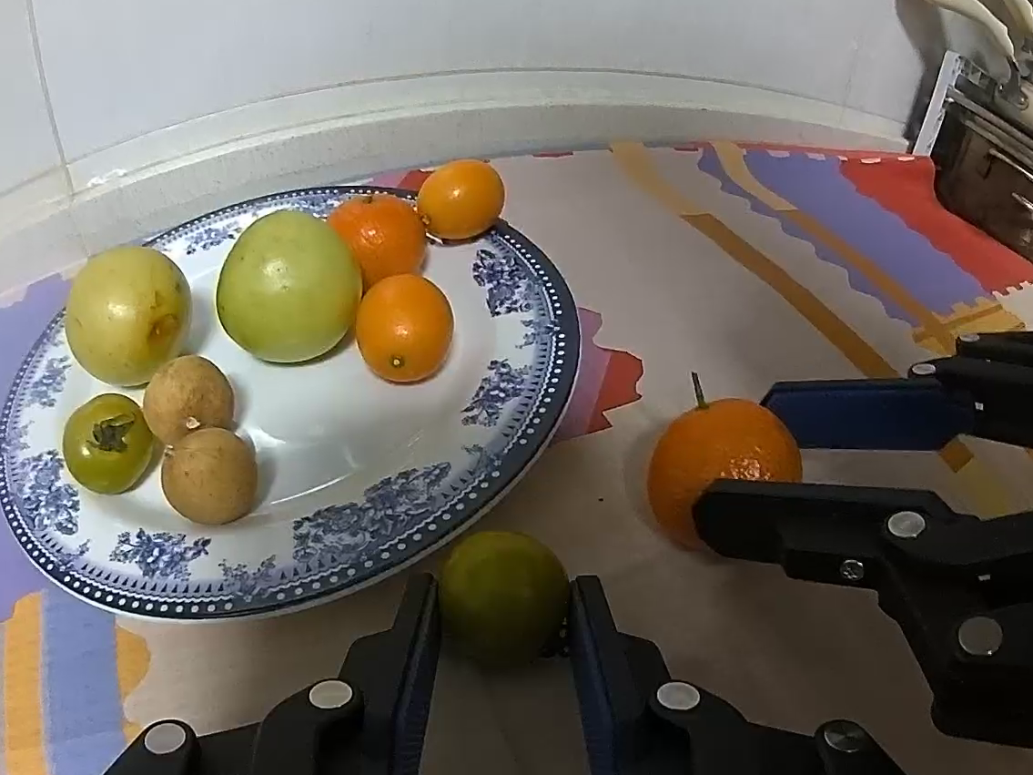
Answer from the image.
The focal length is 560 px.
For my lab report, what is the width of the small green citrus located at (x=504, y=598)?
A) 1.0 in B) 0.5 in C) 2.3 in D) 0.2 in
A) 1.0 in
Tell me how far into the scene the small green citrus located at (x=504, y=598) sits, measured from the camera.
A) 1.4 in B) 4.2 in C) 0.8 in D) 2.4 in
B) 4.2 in
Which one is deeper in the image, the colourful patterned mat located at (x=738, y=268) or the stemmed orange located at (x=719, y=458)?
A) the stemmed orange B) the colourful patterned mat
B) the colourful patterned mat
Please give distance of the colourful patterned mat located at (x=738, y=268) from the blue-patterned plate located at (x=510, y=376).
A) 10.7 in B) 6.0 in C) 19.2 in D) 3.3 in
B) 6.0 in
